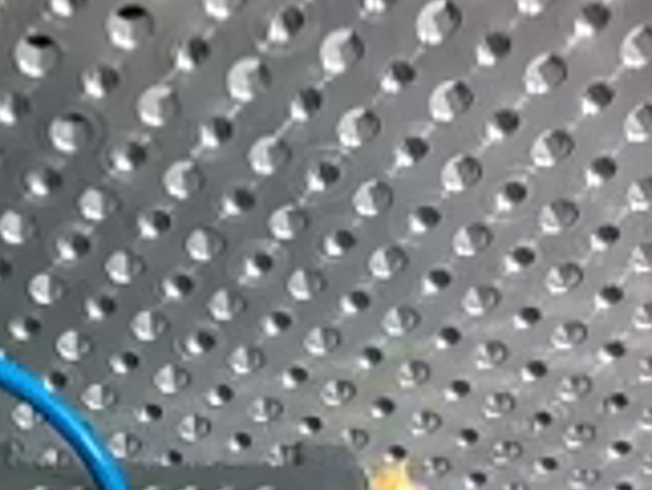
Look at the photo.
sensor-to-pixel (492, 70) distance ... 272 mm.
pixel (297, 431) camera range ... 336 mm.
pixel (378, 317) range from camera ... 313 mm.
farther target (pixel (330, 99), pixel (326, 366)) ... Pixel (326, 366).
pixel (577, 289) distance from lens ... 317 mm.
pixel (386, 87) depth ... 271 mm.
